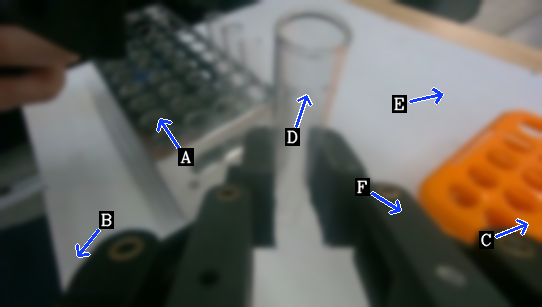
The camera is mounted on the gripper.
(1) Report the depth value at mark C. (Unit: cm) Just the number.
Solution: 15.4
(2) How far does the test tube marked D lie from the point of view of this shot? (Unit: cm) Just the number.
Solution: 6.7
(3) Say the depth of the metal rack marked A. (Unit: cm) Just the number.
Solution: 19.4
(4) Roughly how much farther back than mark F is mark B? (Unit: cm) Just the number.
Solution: 14.6
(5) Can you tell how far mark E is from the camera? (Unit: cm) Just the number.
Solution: 30.5
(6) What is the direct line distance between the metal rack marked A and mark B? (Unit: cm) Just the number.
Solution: 12.5
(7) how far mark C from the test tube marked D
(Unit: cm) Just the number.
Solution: 16.8
